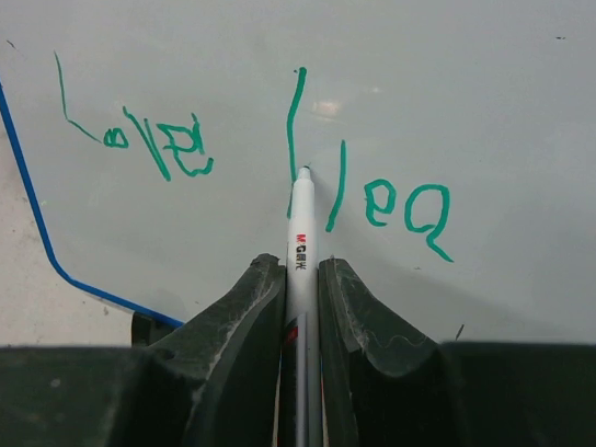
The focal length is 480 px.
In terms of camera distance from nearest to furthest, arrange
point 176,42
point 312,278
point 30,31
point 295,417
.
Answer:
point 295,417 → point 312,278 → point 176,42 → point 30,31

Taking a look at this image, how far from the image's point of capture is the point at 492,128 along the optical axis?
150 mm

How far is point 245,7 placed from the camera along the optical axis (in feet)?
0.537

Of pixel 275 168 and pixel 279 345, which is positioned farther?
pixel 275 168

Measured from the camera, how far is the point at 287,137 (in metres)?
0.185

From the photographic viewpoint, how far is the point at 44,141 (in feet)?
0.813

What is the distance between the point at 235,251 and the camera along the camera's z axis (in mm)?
232

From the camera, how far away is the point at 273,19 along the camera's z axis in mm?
162

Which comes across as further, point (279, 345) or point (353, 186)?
point (353, 186)

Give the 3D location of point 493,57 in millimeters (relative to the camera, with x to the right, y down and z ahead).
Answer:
(58, -50, 139)

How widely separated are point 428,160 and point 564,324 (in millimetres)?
84

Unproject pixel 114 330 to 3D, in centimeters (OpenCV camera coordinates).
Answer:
(-12.0, 7.0, 31.6)

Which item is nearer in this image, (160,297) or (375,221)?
(375,221)

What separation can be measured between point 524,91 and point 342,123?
0.061 meters

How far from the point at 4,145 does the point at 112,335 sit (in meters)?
0.197

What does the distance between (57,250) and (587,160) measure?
28.5cm

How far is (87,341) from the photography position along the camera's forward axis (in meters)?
0.317

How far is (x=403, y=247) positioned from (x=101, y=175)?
156 mm

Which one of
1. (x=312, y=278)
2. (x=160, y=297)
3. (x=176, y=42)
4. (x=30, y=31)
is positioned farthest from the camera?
(x=160, y=297)

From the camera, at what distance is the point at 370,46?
6.00 inches

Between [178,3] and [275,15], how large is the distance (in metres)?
0.041

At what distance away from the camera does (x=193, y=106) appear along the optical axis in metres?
0.196

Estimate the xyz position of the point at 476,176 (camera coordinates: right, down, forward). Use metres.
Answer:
(0.061, -0.016, 0.161)
